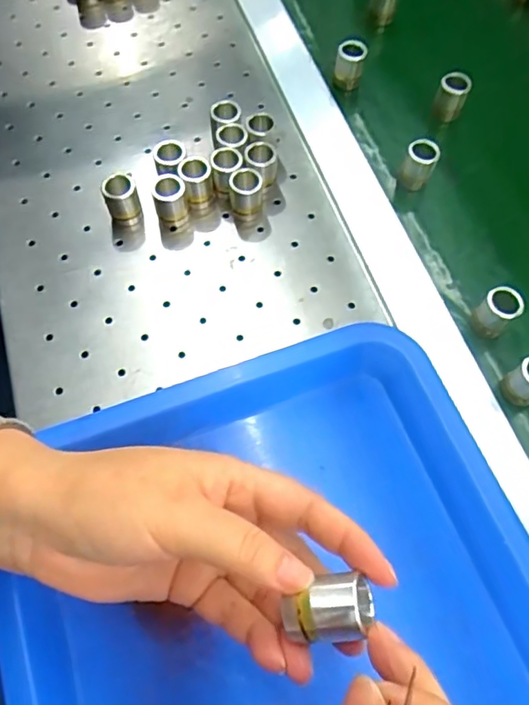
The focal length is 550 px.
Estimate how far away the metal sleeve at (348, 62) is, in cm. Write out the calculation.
Endpoints: (356, 39), (341, 89)
Physical size: about 4.4 cm
Size in the image = sqrt((356 - 341)^2 + (89 - 39)^2) = 52 px
Depth = focal length * physical size / size in the image = 550 * 4.4 / 52 = 46.5 cm
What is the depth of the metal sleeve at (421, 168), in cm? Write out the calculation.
Endpoints: (430, 139), (405, 189)
Physical size: about 4.2 cm
Size in the image = sqrt((430 - 405)^2 + (189 - 139)^2) = 56 px
Depth = focal length * physical size / size in the image = 550 * 4.2 / 56 = 41.2 cm
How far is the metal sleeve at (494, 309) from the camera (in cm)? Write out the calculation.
Endpoints: (475, 332), (518, 292)
Physical size: about 3.8 cm
Size in the image = sqrt((518 - 475)^2 + (332 - 292)^2) = 59 px
Depth = focal length * physical size / size in the image = 550 * 3.8 / 59 = 35.4 cm
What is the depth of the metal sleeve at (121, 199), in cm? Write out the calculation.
Endpoints: (115, 173), (133, 226)
Physical size: about 3.9 cm
Size in the image = sqrt((133 - 115)^2 + (226 - 173)^2) = 56 px
Depth = focal length * physical size / size in the image = 550 * 3.9 / 56 = 38.3 cm
